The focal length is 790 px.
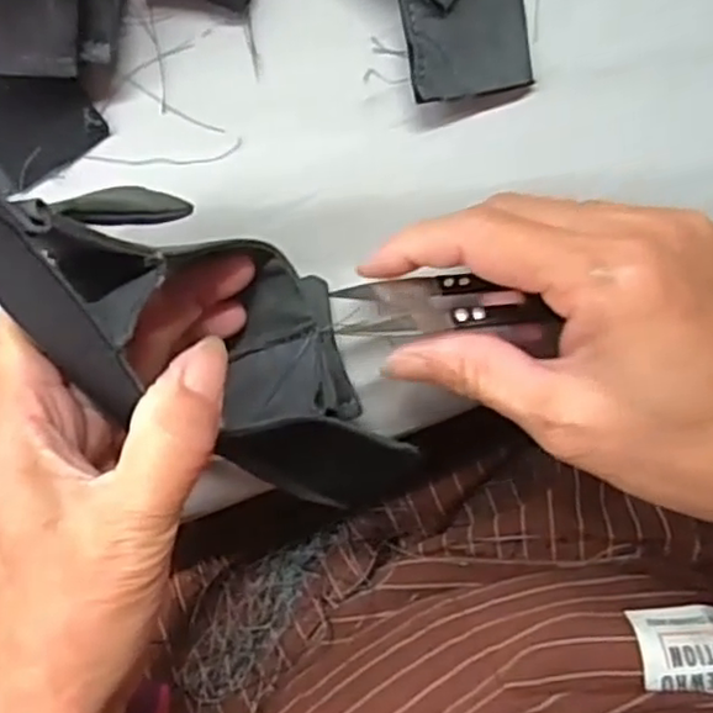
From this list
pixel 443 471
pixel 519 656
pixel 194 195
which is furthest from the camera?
pixel 443 471

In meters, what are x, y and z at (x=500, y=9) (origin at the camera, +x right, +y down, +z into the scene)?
(0.048, -0.117, 0.267)

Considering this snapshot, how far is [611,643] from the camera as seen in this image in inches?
11.44

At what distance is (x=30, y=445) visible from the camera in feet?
0.681

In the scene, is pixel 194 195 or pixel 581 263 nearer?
pixel 581 263

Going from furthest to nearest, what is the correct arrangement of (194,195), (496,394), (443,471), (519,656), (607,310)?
(443,471) > (519,656) > (194,195) > (496,394) > (607,310)

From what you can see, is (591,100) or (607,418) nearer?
(607,418)

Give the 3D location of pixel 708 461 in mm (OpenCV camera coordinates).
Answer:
(92, 28, 216)

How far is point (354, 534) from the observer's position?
0.367 meters

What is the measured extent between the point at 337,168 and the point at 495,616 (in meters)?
0.178

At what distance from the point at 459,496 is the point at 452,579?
0.036m

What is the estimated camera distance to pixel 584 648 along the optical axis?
28.6 cm

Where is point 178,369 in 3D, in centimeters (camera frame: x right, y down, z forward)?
(-4.7, 0.3, 20.3)

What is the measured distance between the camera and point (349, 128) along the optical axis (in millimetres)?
271

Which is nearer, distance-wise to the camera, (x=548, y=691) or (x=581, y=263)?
(x=581, y=263)

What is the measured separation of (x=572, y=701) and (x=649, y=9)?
9.33 inches

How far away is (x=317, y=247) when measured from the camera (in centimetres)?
27.1

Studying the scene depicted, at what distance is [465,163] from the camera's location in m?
0.272

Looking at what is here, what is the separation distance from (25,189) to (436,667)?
225 mm

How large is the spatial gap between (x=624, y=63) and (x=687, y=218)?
0.078 m

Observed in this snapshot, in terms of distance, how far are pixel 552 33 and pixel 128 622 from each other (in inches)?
9.10

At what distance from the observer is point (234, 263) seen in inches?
9.84

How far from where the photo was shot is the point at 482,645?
29.8cm
